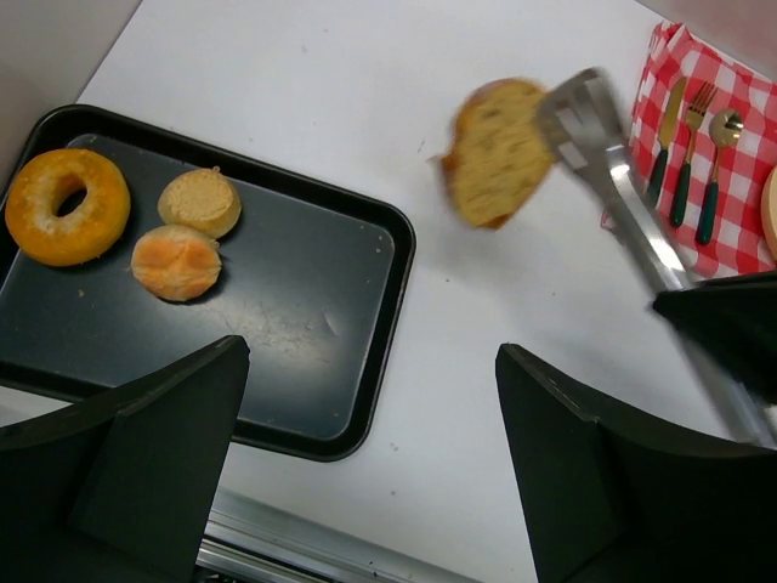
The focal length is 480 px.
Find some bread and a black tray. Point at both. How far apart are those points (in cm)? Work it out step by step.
Bread: pixel (498, 160), depth ≈ 32.8 cm
Black tray: pixel (317, 255), depth ≈ 44.8 cm
Difference in the image plane ≈ 15.3 cm
Depth difference = 44.8 - 32.8 = 12.0 cm
Straight-line distance = sqrt(difference in the image plane^2 + depth difference^2) = sqrt(15.3^2 + 12.0^2) = 19.4 cm
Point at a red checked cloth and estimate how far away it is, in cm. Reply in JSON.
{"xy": [737, 249], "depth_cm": 55.2}
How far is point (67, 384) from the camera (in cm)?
38.1
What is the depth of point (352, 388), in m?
0.435
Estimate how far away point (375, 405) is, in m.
0.413
